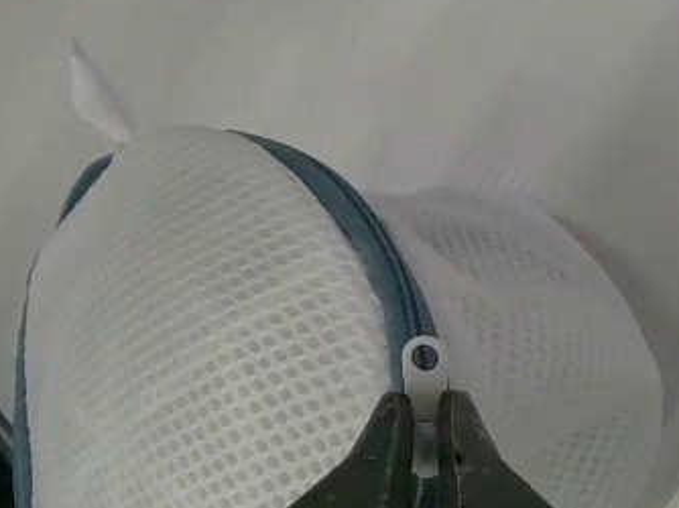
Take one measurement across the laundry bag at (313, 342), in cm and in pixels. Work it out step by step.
Physical size ≈ 18.2 cm
Edge pixels: (21, 342), (643, 342)
Size in pixels = 643 - 21 = 622 px
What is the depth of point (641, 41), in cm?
29.3
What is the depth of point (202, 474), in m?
0.180
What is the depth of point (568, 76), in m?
0.306
